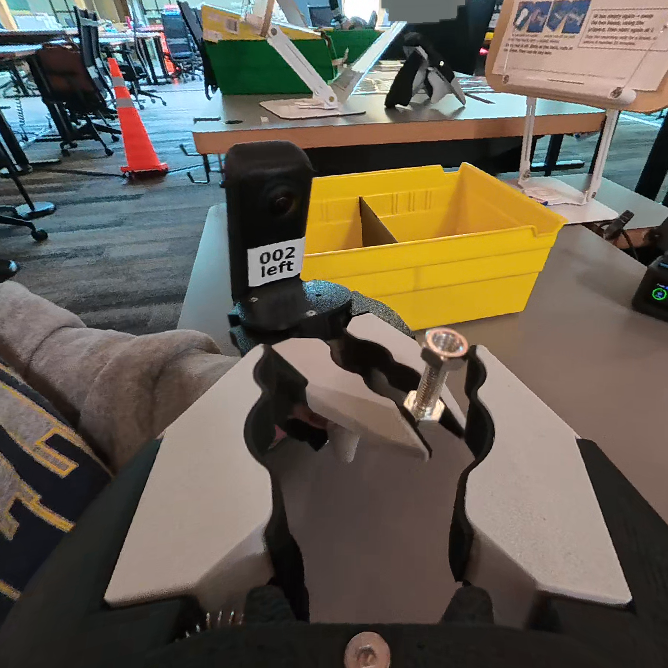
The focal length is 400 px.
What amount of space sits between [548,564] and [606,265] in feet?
1.849

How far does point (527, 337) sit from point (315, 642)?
40.0 centimetres

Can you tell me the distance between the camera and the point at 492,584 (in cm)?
6.2

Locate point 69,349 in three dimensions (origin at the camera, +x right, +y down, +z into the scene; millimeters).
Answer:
(-191, 16, 313)

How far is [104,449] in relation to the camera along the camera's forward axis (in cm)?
28.0

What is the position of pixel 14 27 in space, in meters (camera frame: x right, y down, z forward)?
(-3.643, -3.452, 5.497)

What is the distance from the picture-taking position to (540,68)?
2.072 ft

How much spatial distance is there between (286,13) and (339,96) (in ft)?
4.992

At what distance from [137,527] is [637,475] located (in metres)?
0.318

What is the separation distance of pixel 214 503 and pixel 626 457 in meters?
0.312

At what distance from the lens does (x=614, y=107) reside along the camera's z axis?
543 millimetres

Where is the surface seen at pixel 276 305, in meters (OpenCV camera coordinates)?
(-0.033, -0.014, 0.249)

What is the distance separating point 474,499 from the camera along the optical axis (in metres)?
0.070

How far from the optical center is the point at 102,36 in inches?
205.00

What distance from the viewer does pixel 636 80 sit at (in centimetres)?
52.0

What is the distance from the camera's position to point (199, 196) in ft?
9.981

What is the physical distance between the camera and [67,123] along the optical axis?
14.025ft
